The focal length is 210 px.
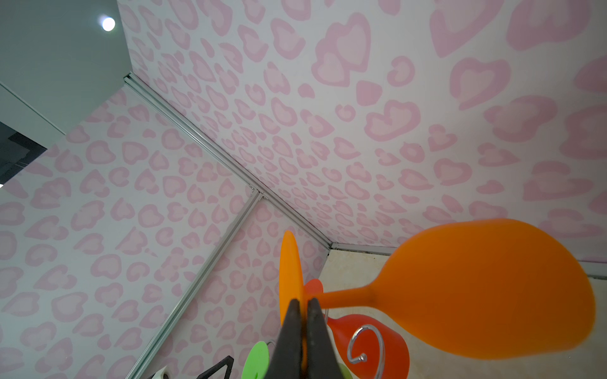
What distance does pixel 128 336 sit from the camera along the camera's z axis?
629 millimetres

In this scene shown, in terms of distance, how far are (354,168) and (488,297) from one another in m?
0.409

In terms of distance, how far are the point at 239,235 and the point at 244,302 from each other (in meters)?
0.234

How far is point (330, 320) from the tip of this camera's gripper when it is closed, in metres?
0.260

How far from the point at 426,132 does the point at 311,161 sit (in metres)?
0.295

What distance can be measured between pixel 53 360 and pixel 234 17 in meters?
0.896

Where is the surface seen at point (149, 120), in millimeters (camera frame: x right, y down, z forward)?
(-521, -226, 726)

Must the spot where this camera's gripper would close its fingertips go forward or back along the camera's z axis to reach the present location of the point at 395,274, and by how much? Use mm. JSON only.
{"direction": "forward", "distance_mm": 32}

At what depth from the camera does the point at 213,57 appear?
0.474m

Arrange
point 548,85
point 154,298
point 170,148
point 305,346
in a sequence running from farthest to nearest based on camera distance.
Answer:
point 170,148 → point 154,298 → point 548,85 → point 305,346

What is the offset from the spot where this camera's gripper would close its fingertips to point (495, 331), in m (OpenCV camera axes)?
(0.100, 0.016, 0.014)

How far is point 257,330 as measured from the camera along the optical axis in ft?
2.648

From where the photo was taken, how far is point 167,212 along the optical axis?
71.8 centimetres

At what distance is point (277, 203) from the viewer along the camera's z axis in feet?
2.895

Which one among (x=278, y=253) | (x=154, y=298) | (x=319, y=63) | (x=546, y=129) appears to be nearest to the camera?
(x=546, y=129)

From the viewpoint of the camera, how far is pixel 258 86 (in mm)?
470

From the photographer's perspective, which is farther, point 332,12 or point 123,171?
point 123,171

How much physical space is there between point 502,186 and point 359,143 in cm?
24.1

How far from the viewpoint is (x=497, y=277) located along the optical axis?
4.34 inches

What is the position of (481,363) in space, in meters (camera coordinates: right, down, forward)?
(0.316, 0.284, 0.373)

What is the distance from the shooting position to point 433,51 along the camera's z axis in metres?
0.262

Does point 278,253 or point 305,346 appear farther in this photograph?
point 278,253

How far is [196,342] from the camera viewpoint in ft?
2.328

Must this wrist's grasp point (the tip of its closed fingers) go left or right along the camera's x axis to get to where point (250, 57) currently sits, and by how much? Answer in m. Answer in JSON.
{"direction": "left", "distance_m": 0.100}

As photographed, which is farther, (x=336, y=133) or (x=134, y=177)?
(x=134, y=177)

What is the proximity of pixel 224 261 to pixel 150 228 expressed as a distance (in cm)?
26.3

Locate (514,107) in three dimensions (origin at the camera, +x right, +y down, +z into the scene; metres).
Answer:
(0.260, -0.096, 0.258)
